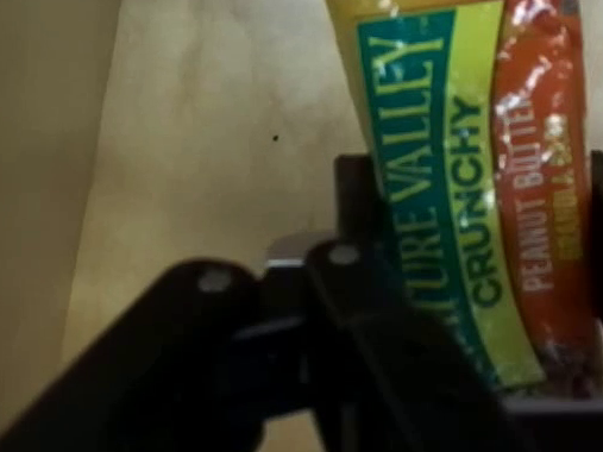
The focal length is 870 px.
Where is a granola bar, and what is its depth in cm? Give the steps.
Position in the image: (468, 102)
Opposite edges: (360, 120), (585, 104)
Size in the image = √((585 − 360)² + (120 − 104)²) = 226 px
Physical size ≈ 3.8 cm
Depth = focal length × physical size / size in the image = 870 × 3.8 / 226 = 14.6 cm
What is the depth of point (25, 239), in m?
0.237
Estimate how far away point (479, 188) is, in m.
0.146
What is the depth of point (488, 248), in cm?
14.8
